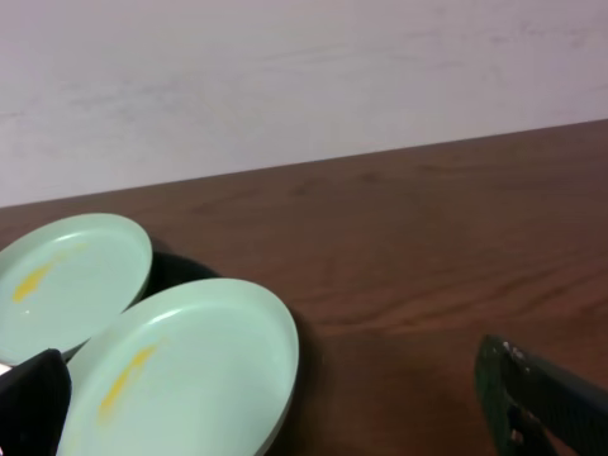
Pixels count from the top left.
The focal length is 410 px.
The depth of the round tray located at (174, 271) minus the depth of point (303, 424) comes out to 0.138m.
Comparing point (576, 247) and point (333, 150), the more distant object is point (333, 150).
The range from the camera to point (308, 226) is 0.461m.
From the look of it, point (90, 247) is 0.417m from the camera.
Of the pair point (31, 134) and point (303, 376), the one farther out is point (31, 134).
